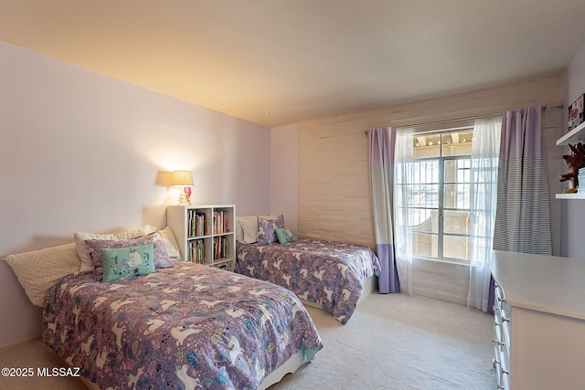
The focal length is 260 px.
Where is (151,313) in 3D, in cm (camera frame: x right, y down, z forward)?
(-83, 70, 153)

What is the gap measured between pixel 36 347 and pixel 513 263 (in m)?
3.74

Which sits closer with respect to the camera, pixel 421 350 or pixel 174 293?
pixel 174 293

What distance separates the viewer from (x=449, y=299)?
3.21 meters

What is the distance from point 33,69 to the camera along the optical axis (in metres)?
2.24

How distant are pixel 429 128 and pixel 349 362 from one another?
9.23ft

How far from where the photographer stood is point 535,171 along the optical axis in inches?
104

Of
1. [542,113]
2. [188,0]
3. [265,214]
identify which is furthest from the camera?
[265,214]

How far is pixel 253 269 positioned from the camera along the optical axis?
3.47m

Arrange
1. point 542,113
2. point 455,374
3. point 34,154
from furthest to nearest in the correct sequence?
point 542,113, point 34,154, point 455,374

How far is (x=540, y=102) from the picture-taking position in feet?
8.78

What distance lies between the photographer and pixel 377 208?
3.58 m

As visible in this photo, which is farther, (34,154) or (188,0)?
(34,154)

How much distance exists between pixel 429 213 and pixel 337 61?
7.48 ft

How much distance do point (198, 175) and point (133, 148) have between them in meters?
0.87

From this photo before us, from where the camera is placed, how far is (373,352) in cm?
218

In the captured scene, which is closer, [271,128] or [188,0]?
[188,0]

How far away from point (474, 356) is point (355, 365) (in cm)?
102

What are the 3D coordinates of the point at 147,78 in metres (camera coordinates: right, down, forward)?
(-1.51, -1.22, 2.71)

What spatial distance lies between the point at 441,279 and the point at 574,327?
7.87 ft

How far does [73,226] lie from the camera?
2.47 metres

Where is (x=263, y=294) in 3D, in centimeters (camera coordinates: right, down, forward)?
(-21, 72, 186)

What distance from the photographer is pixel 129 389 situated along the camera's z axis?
1305 mm
